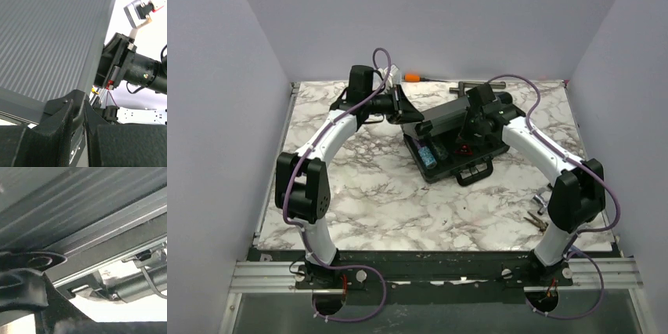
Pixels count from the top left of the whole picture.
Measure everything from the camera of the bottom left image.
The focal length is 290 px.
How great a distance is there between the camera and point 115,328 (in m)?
0.04

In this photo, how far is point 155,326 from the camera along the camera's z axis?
36 mm

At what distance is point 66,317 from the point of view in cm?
8.4

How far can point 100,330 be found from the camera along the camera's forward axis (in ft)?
0.11

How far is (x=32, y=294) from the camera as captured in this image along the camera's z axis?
0.09 metres
